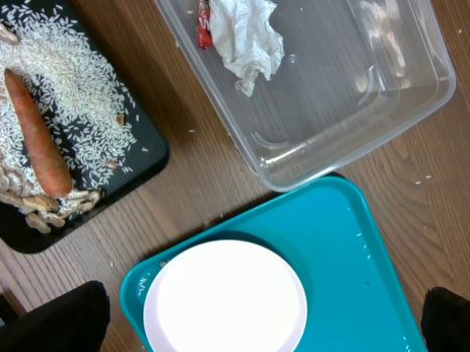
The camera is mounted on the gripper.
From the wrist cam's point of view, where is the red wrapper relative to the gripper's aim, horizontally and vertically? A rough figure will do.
60 mm to the left; 54 mm up
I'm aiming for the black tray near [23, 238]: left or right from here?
left
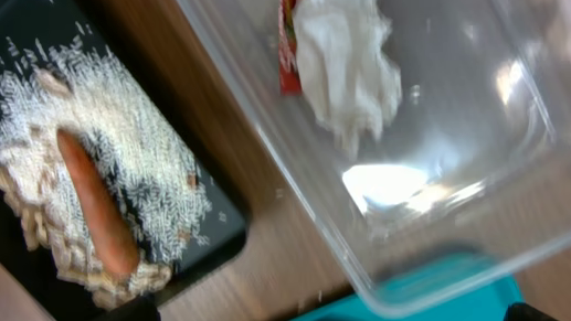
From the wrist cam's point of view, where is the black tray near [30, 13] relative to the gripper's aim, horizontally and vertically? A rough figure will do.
229 mm to the left; 74 mm up
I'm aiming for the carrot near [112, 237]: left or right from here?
left
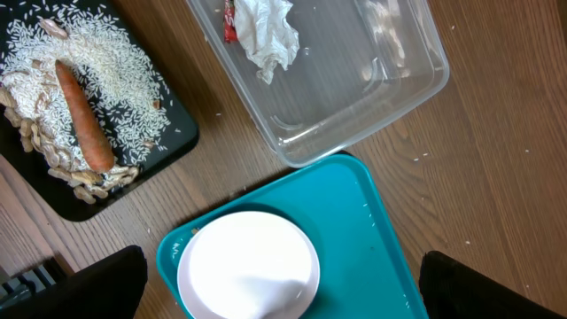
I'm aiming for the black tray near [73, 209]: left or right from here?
left
